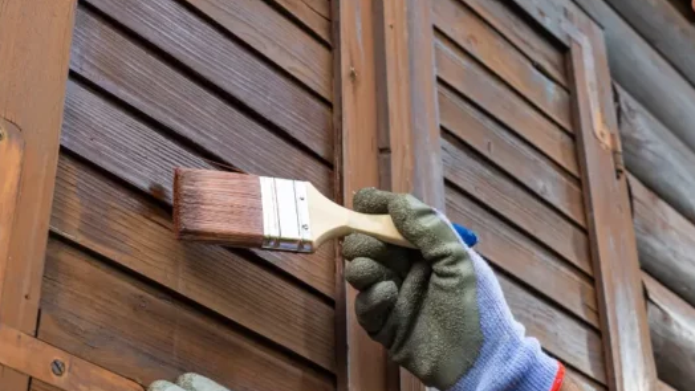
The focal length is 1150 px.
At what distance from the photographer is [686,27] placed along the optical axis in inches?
169

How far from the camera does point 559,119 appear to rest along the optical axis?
129 inches

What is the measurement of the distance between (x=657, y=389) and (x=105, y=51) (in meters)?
1.80

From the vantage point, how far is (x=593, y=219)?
3109mm

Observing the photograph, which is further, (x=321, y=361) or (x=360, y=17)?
(x=360, y=17)

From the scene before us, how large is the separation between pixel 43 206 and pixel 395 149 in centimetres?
96

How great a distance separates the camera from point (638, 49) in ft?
13.2

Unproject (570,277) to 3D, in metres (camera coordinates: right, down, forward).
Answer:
(0.57, 0.21, 2.93)

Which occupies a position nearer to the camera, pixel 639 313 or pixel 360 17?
pixel 360 17

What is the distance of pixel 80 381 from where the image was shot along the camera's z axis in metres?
1.53

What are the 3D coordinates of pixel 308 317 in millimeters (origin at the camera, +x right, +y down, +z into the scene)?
(-69, 216, 2016)

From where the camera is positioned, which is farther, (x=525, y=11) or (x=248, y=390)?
(x=525, y=11)

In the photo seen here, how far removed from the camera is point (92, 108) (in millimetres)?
1805

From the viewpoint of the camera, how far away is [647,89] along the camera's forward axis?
4071 mm

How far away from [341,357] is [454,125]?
0.89m

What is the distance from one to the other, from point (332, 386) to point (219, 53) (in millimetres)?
642

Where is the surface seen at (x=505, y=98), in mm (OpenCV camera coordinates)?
(420, -256, 3046)

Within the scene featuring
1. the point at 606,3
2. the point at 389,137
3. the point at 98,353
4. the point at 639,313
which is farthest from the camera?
the point at 606,3

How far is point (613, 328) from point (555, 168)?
474 millimetres

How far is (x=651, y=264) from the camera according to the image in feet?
11.8

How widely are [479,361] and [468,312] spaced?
0.11 meters

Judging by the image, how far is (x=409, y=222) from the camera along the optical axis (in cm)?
193

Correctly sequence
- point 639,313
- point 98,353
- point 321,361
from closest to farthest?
point 98,353 → point 321,361 → point 639,313
